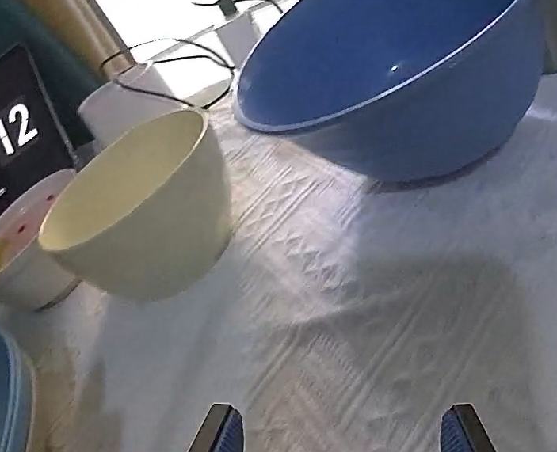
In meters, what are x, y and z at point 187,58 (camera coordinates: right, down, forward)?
(-0.098, -0.176, 0.485)

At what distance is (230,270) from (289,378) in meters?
0.086

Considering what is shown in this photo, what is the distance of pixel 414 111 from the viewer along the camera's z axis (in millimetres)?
163

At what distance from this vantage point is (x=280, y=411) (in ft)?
0.587

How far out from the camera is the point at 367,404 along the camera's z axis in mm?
163

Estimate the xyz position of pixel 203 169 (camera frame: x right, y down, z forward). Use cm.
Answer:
(-3.7, -2.8, 23.8)

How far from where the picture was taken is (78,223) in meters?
0.293

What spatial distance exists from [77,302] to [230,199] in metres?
0.140

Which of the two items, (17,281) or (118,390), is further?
(17,281)

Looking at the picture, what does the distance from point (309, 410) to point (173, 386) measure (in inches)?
2.96

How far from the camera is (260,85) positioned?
253 millimetres

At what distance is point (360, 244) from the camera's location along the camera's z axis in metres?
0.227

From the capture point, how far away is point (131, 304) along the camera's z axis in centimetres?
28.2

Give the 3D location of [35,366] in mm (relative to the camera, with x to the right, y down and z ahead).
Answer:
(-165, 88, 287)

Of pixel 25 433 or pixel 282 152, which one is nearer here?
pixel 25 433

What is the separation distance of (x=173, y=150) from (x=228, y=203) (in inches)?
2.43

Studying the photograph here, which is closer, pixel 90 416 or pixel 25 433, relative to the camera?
pixel 25 433

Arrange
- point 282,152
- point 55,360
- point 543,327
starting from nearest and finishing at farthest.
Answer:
point 543,327 → point 55,360 → point 282,152

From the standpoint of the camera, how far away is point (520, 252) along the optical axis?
0.582 feet

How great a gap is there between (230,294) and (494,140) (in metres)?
0.147

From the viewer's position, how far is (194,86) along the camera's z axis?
49.6 centimetres

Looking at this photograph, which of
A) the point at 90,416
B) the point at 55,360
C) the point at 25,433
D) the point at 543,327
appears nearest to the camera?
the point at 543,327

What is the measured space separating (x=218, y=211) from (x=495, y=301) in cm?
14.6
